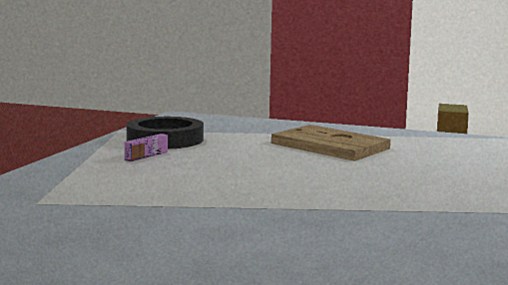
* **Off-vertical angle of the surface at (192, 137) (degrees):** 0 degrees
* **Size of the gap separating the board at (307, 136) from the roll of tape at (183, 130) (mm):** 96 millimetres
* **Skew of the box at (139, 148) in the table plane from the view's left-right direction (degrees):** 53 degrees
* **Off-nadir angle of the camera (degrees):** 77 degrees
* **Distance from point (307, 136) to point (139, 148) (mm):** 233 millimetres
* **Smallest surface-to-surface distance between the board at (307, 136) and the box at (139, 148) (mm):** 149 millimetres
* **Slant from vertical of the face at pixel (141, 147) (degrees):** 0 degrees
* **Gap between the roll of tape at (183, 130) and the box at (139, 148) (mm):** 10 millimetres
